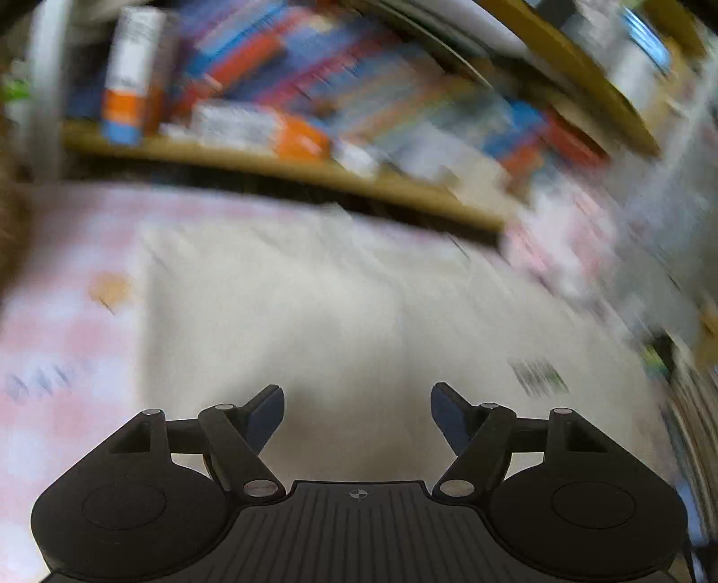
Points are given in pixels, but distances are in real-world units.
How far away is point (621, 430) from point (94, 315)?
20.23 inches

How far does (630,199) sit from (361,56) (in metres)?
0.566

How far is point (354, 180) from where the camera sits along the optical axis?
362 millimetres

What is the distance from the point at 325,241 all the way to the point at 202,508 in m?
0.286

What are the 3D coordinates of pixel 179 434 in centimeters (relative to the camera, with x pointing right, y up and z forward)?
(-5.2, -3.6, 8.2)

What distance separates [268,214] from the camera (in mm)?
315

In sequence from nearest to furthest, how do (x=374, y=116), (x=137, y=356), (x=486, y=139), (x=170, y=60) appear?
(x=137, y=356) < (x=170, y=60) < (x=374, y=116) < (x=486, y=139)

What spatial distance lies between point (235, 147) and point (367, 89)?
17.4 cm

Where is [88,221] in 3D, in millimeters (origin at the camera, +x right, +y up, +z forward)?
(-232, 75, 209)

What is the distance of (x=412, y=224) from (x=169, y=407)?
14.32 inches

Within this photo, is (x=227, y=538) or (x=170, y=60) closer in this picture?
(x=227, y=538)

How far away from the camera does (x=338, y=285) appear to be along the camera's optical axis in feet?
0.887

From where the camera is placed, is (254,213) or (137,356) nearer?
(137,356)

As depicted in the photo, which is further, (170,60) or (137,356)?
(170,60)

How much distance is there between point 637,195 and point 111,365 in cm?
79.6

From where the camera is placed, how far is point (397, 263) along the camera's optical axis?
33.3 centimetres

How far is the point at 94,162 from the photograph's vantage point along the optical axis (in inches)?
9.86

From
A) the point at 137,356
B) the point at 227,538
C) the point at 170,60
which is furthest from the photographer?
the point at 170,60

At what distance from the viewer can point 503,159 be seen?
1.465ft

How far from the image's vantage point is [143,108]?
234mm

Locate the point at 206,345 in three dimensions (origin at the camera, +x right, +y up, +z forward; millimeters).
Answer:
(-92, -21, 185)

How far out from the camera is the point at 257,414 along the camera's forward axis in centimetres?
10.9

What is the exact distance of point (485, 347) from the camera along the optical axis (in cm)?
28.9
